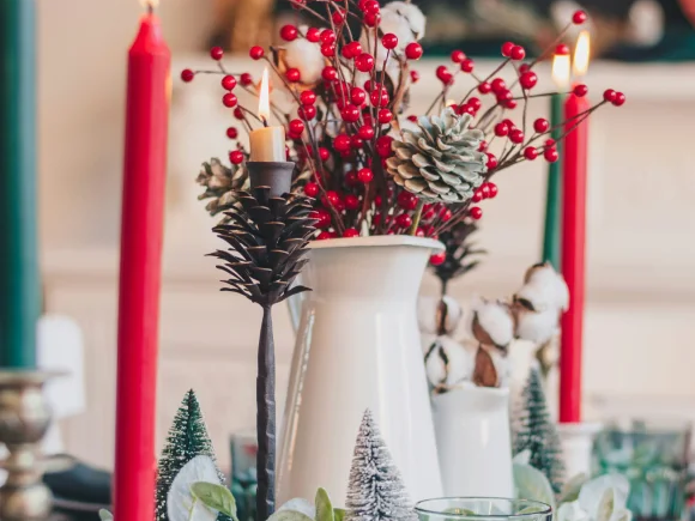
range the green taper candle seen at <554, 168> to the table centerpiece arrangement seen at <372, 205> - 0.32 meters
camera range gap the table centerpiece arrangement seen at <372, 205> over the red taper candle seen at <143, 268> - 0.34 meters
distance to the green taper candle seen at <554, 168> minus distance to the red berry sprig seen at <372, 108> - 0.32 meters
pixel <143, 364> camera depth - 1.01 meters
